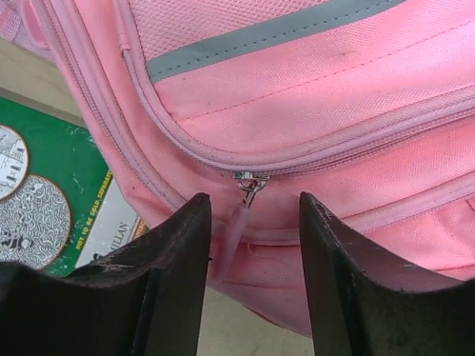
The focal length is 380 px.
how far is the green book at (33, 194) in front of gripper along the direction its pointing 3.4 cm.
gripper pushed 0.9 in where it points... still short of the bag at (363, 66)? Yes.
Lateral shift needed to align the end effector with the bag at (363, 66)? 4.1 cm to the right.
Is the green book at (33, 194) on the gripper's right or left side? Left.
